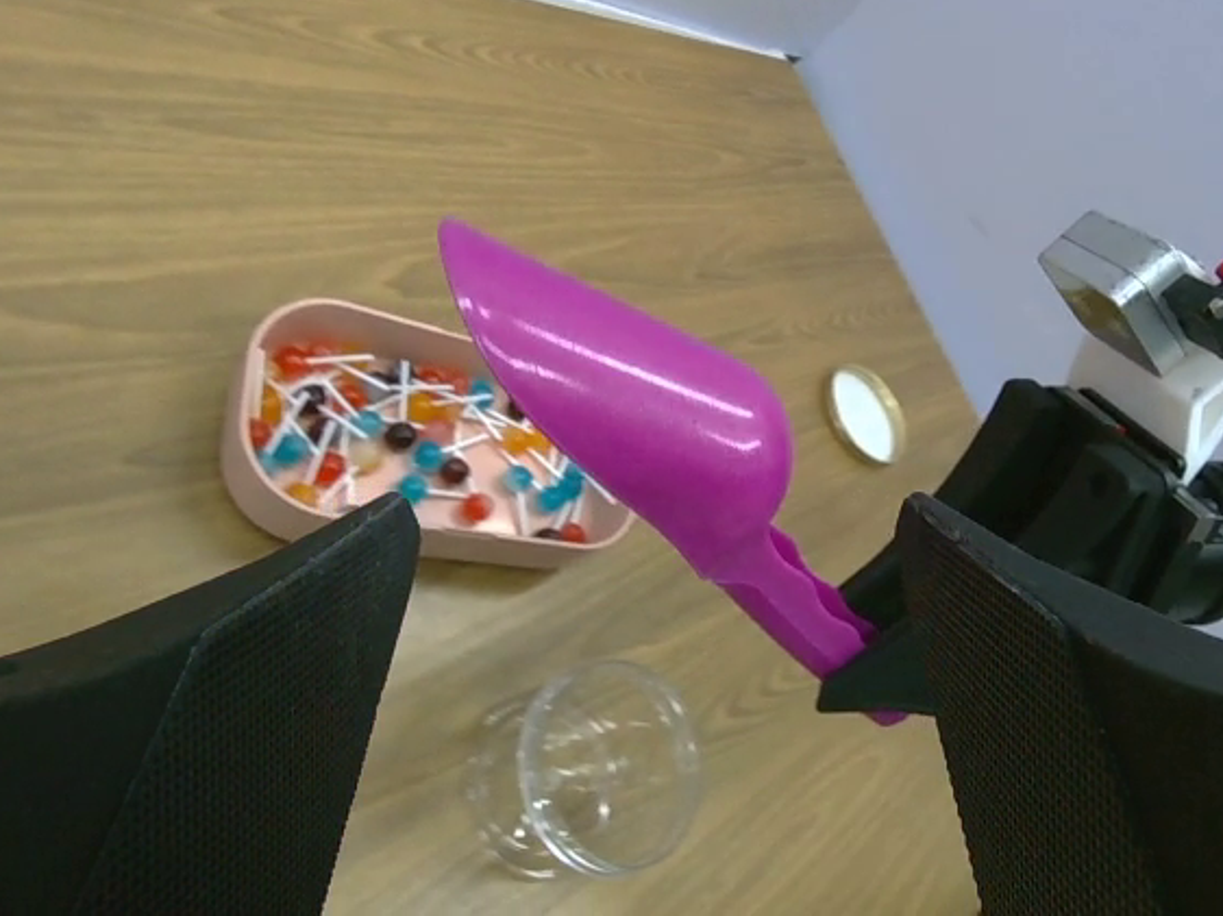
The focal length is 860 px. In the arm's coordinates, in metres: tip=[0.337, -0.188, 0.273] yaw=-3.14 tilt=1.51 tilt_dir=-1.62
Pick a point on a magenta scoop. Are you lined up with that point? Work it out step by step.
Magenta scoop: at (669, 421)
Going straight down, the gripper lands at: (241, 768)
Offset right in the picture ≈ 0.022 m
Offset up in the picture ≈ 0.042 m
Picture right, in the arm's axes = (cos(yaw), sin(yaw)) = (cos(-3.14), sin(-3.14)) = (-1.000, -0.002)
Picture up, in the arm's axes = (-sin(yaw), cos(yaw)) = (0.002, -1.000)
Move = offset right × picture right + offset up × picture up = 0.022 × (-1.000, -0.002) + 0.042 × (0.002, -1.000) = (-0.022, -0.042) m
Target = tip + move = (0.337, -0.188) + (-0.022, -0.042) = (0.315, -0.230) m
Distance to move = √((-0.022)² + (-0.042)²) = 0.047 m
Lined up (within 0.02 m)? 0.047 ≥ 0.02, so no
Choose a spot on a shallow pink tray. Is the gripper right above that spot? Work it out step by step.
Shallow pink tray: at (312, 318)
Going straight down, the gripper lands at: (241, 768)
Offset right in the picture ≈ -0.031 m (measured parallel to the ground, though from here the point appears right of the landing spot)
Offset up in the picture ≈ 0.176 m
Picture right, in the arm's axes = (cos(yaw), sin(yaw)) = (cos(-3.14), sin(-3.14)) = (-1.000, -0.002)
Picture up, in the arm's axes = (-sin(yaw), cos(yaw)) = (0.002, -1.000)
Move = offset right × picture right + offset up × picture up = -0.031 × (-1.000, -0.002) + 0.176 × (0.002, -1.000) = (0.031, -0.176) m
Target = tip + move = (0.337, -0.188) + (0.031, -0.176) = (0.368, -0.364) m
Distance to move = √(0.031² + (-0.176)²) = 0.179 m
Lined up (within 0.02 m)? 0.179 ≥ 0.02, so no
